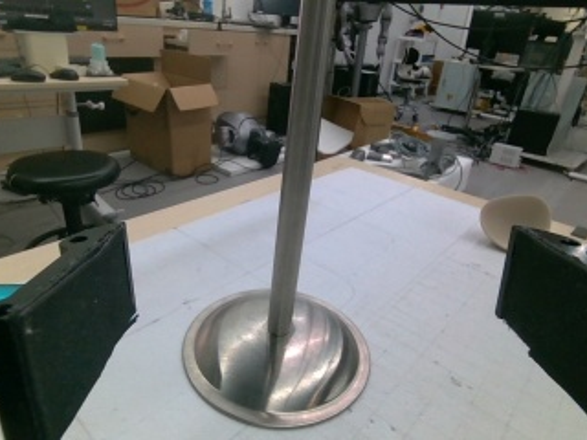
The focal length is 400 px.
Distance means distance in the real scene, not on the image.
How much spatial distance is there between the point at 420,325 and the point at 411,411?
10.3 centimetres

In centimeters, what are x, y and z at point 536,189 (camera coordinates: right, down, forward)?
(176.6, -22.0, 296.5)

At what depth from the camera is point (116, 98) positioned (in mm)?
2304

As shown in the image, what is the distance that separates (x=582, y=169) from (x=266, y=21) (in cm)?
296.8

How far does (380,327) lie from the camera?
364 mm

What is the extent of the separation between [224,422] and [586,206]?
319.7 centimetres

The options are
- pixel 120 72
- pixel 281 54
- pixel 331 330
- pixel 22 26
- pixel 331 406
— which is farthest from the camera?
pixel 281 54

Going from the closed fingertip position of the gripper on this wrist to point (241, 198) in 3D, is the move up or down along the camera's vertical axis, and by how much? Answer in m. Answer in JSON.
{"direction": "up", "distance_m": 0.039}

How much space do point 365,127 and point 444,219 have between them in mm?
2610

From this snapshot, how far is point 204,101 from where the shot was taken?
91.21 inches

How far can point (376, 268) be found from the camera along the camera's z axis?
1.499ft

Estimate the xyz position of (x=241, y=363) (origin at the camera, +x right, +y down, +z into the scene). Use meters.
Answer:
(-0.039, 0.108, 0.296)

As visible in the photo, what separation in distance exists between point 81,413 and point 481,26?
392.8 centimetres

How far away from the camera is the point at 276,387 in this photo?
0.28 metres

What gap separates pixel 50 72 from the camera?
1.48 meters

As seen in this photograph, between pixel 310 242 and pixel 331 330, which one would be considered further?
pixel 310 242

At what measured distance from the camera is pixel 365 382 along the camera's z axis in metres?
0.30

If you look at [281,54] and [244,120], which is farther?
[281,54]

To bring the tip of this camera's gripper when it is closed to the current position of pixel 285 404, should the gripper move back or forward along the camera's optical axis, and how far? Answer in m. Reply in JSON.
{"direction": "forward", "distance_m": 0.157}

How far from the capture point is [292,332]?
33.2 cm

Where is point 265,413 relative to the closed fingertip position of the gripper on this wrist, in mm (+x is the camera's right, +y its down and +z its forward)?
(-23, 121, 149)

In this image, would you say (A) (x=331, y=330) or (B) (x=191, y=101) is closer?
(A) (x=331, y=330)

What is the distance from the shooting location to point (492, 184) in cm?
294.7

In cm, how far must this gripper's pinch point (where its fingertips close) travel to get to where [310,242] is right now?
38.2

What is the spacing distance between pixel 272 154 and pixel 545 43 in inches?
102.41

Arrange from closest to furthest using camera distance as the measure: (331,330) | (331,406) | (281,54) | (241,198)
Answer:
(331,406), (331,330), (241,198), (281,54)

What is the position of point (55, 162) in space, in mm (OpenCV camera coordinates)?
(-723, -176, 1173)
